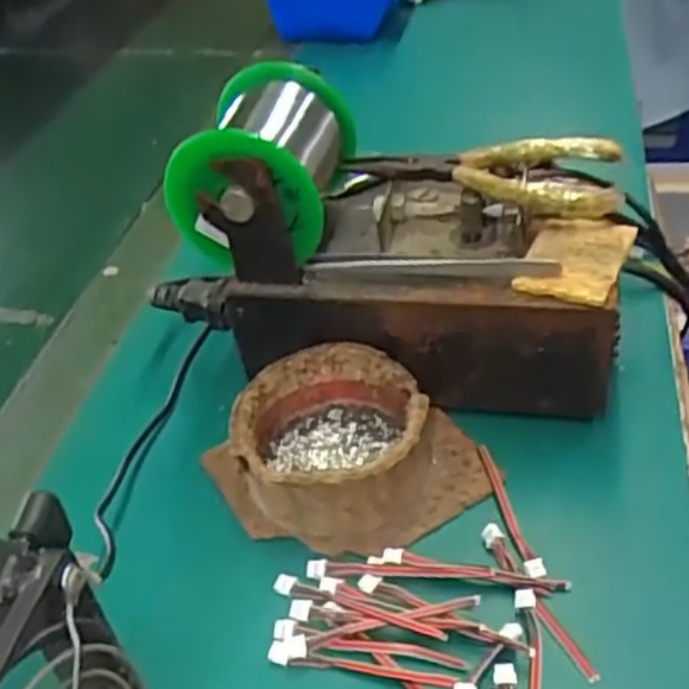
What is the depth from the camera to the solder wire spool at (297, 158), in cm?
38.5
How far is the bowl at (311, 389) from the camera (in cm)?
37.1
